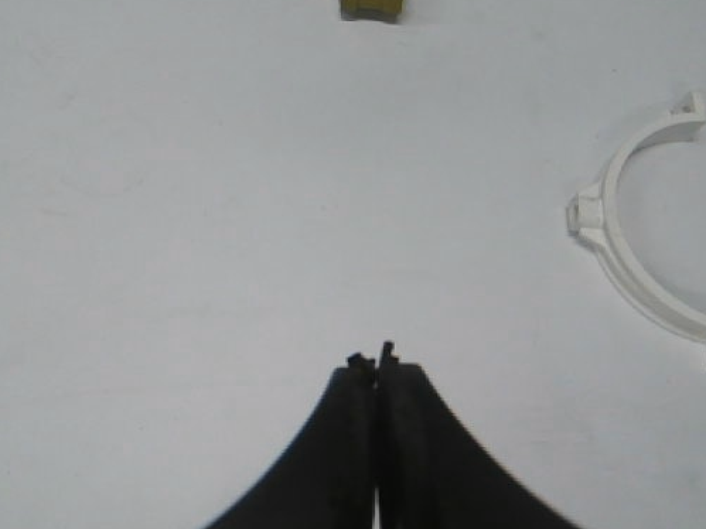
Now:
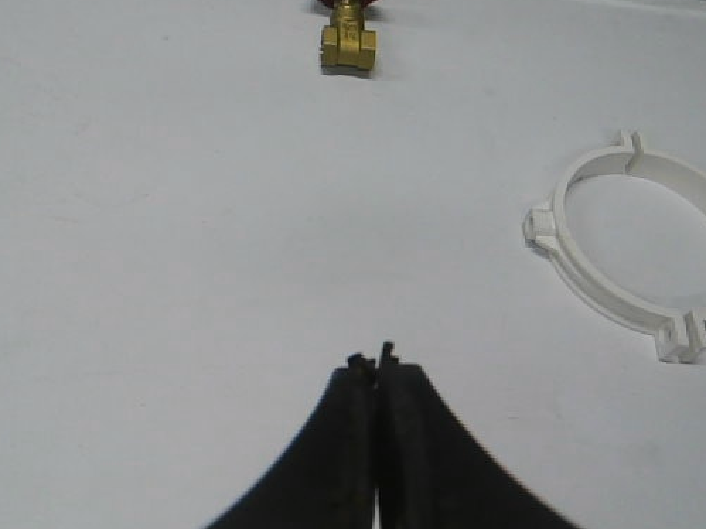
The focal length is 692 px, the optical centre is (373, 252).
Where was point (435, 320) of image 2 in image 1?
[459, 329]
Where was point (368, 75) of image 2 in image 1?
[395, 20]
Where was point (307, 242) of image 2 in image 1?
[320, 237]
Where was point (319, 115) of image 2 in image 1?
[336, 74]
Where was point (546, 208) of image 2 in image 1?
[595, 195]
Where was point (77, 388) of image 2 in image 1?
[71, 413]
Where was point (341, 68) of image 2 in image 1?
[363, 13]
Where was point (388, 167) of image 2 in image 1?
[414, 140]
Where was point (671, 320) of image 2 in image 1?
out of view
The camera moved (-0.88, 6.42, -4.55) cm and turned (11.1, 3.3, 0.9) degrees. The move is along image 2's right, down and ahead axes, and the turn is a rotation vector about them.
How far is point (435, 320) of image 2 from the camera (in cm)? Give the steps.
Same point in image 1: (459, 329)
Lens distortion: small
Corrected for the turn = (459, 329) rotated by (-11.1, -3.3, -0.9) degrees = (424, 468)
Shift in y = 468 - 320 = 148 px
Pixels from centre = 468 - 252 = 216 px
Depth = (focal length * move down - pixels from centre * move ahead) / shift = (692 * 6.42 - 216 * (-4.55)) / 148 = (4442.64 - (-982.8)) / 148 = 5425.44 / 148 = 36.7 cm
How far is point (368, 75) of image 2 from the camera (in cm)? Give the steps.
Same point in image 1: (395, 20)
Lens distortion: small
Corrected for the turn = (395, 20) rotated by (-11.1, -3.3, -0.9) degrees = (352, 162)
Shift in y = 162 - 75 = 87 px
Pixels from centre = 162 - 252 = -90 px
Depth = (focal length * move down - pixels from centre * move ahead) / shift = (692 * 6.42 - (-90) * (-4.55)) / 87 = (4442.64 - 409.5) / 87 = 4033.14 / 87 = 46.4 cm
